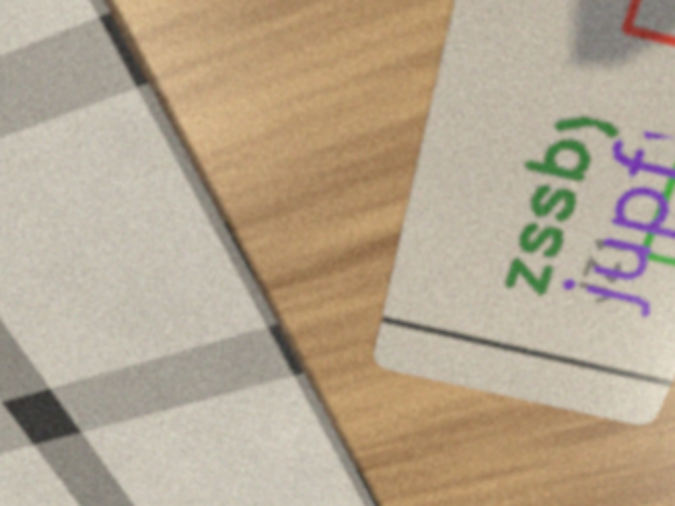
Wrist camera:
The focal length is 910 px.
distance from camera to the card at column 597, row 142 - 5.5 in
the surface at column 595, row 408 depth estimate - 6.5 in
the surface at column 266, row 145 distance from lens - 6.0 in
